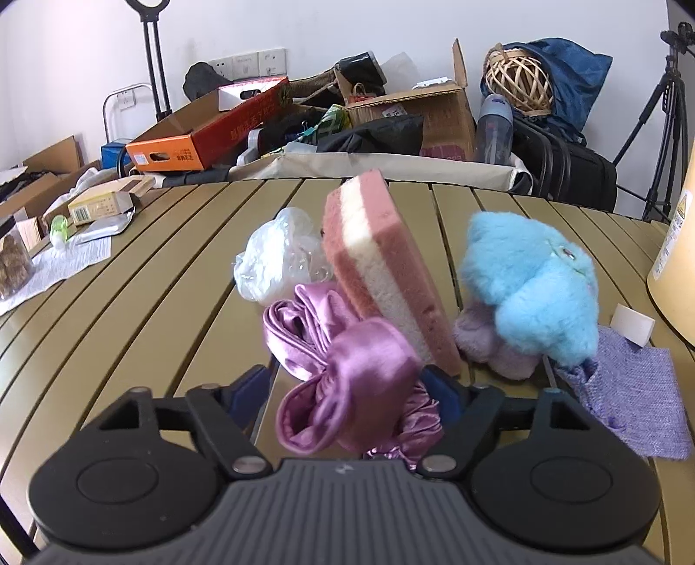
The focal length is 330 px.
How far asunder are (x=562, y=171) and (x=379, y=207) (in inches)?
16.43

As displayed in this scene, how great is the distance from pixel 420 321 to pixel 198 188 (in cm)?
45.0

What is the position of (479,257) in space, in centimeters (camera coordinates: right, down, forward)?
(6.2, -1.6, 14.1)

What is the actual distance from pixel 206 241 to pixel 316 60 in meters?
0.776

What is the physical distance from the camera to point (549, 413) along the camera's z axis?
7.2 cm

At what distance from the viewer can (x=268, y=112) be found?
23.74 inches

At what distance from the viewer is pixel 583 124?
1.953 ft

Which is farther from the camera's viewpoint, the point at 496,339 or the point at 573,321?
the point at 496,339

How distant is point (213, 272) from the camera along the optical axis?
27.0 cm

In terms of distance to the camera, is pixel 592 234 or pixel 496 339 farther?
pixel 592 234

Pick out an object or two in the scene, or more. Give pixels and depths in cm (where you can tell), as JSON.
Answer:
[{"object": "pink sponge", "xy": [382, 270], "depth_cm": 12.0}, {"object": "blue plush toy", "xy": [530, 283], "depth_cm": 13.1}, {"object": "desk", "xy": [143, 313], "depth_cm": 22.9}, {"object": "crumpled clear plastic bag", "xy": [276, 261]}, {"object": "purple satin scrunchie", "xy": [348, 391], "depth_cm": 11.1}]

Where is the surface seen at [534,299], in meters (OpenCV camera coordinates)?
(0.083, 0.004, 0.126)

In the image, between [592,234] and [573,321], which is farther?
[592,234]

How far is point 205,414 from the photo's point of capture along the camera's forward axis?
7.7 cm

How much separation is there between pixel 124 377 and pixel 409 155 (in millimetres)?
449

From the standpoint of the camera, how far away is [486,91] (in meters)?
0.709

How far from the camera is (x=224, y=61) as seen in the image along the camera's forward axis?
30.63 inches

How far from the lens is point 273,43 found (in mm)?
746
